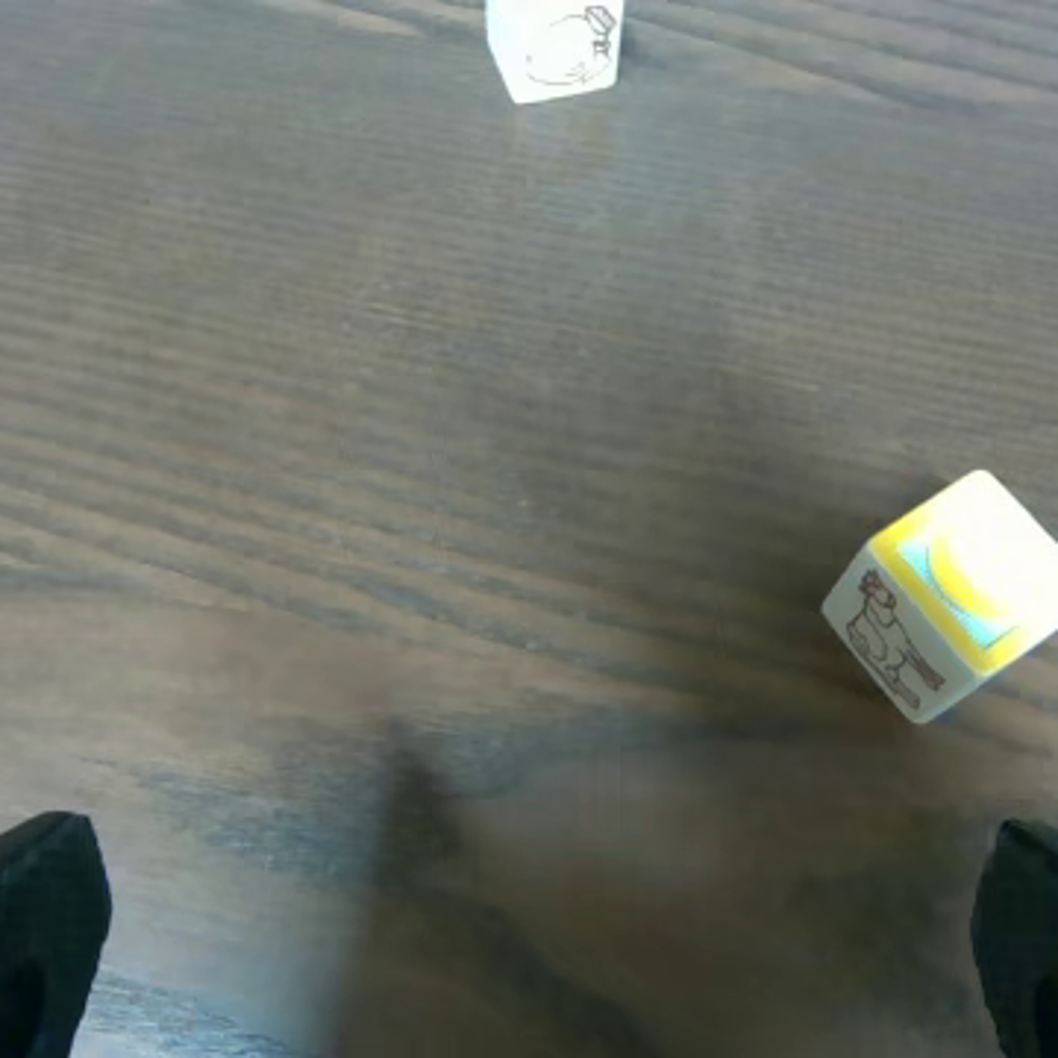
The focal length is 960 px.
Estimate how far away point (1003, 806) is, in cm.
17.8
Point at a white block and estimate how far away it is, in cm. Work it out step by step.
Pixel: (959, 589)
Edge pixels: (861, 660), (1040, 526)
Apparent size = sqrt((1040 - 861)**2 + (660 - 526)**2) = 224 px
Real size ~ 4.0 cm
Depth = focal length * real size / apparent size = 960 * 4.0 / 224 = 17.1 cm
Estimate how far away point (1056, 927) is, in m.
0.081
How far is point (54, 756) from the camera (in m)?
0.180
